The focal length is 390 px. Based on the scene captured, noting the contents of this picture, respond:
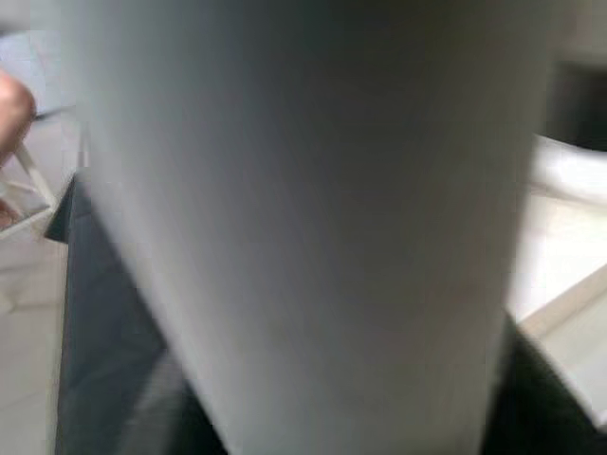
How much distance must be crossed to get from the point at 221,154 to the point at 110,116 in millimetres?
13

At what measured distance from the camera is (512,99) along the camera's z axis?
43mm

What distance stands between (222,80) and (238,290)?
0.028 metres

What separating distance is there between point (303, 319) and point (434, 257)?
0.019 m

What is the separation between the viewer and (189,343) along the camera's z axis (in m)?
0.061

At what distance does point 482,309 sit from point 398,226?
0.020 m

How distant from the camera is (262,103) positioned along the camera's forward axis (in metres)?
0.043

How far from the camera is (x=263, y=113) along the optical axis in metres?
0.043

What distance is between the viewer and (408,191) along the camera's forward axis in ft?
0.144

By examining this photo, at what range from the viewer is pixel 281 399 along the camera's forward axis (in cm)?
6.1

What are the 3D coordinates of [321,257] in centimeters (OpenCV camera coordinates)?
(0.2, 0.4, 4.9)

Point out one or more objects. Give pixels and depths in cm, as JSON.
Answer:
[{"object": "leg", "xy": [304, 209], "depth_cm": 4.7}]

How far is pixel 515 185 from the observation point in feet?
0.158

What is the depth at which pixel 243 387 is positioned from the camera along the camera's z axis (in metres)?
0.062

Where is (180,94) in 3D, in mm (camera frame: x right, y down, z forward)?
(-13, -14, 42)
